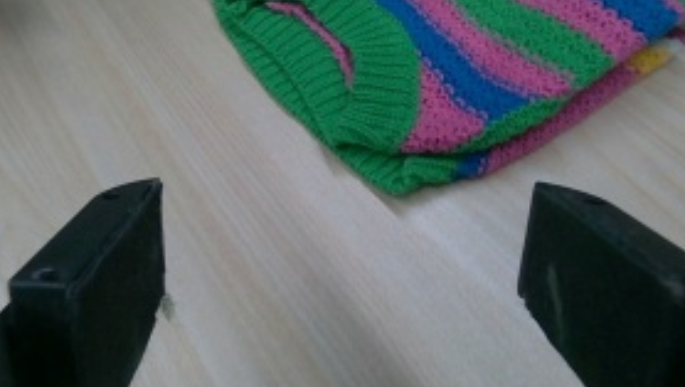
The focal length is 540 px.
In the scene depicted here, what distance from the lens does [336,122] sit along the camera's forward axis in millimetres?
194

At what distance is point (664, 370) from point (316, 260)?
11.6 cm

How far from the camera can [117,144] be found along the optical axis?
0.671ft

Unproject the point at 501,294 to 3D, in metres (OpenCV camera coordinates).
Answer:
(0.047, 0.030, 0.167)

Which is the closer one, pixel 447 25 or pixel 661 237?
pixel 661 237

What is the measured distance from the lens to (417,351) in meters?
0.160

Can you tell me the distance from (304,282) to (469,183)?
6.5cm

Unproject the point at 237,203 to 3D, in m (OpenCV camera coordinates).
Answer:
(-0.037, 0.003, 0.188)

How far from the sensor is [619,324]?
7.7 centimetres

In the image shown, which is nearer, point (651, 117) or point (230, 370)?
point (230, 370)

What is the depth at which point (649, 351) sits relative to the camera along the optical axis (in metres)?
0.072

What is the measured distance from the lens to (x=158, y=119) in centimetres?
21.0

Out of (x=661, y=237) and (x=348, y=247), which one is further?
(x=348, y=247)

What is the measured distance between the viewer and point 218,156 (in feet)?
0.652

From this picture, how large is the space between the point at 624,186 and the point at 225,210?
0.133m

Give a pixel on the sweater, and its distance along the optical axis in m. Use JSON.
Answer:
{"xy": [459, 25], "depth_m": 0.203}

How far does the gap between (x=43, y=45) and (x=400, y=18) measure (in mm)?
166

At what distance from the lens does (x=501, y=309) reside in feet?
0.540
